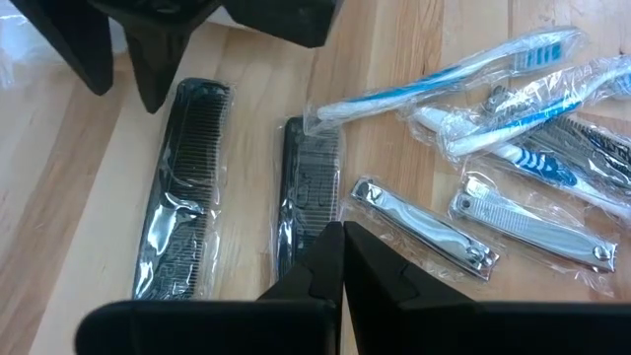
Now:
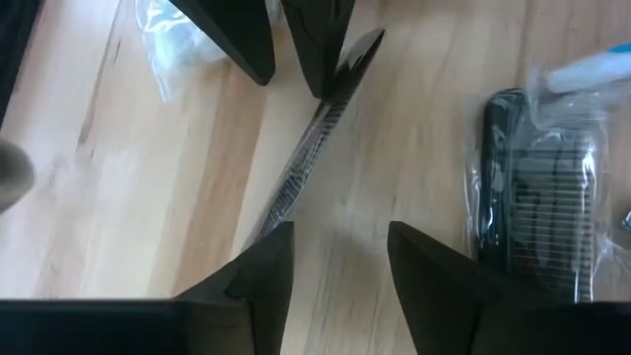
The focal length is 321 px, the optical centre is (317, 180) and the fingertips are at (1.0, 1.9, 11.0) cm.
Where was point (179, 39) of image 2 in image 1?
[35, 36]
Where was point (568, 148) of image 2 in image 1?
[329, 152]
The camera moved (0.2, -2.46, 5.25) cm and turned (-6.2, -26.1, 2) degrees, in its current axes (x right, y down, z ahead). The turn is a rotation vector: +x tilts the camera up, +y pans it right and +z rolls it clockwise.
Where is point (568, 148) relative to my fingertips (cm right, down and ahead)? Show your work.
Match in image 1: (329, 152)
Lens distortion: small
Corrected for the turn = (329, 152) rotated by (6.2, 26.1, -2) degrees = (489, 106)
Disparity in x = 489 - 568 = -79 px
Pixels from centre = 489 - 317 = 172 px
Depth = (focal length * move right - pixels from centre * move ahead) / disparity = (321 * 0.2 - 172 * 5.25) / (-79) = (64.2 - 903) / (-79) = -838.8 / (-79) = 10.6 cm
Right of the camera = (x - centre x) * depth / focal length = (568 - 317) * 10.6 / 321 = 8.3 cm
Down from the camera = (y - centre y) * depth / focal length = (148 - 180) * 10.6 / 321 = -1.1 cm
From the fingertips = (right, down, depth) - fingertips = (8.3, -1.1, 10.6) - (1.0, 1.9, 11.0) = (7.3, -3.0, -0.4) cm
Between the fingers? no
